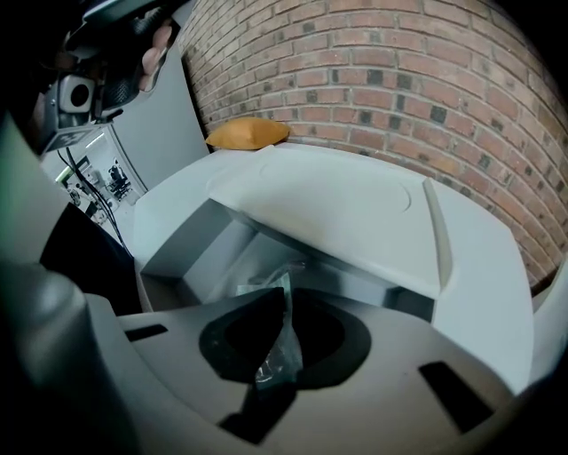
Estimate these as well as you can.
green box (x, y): green box not visible
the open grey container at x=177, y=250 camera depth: 138 millimetres
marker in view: no
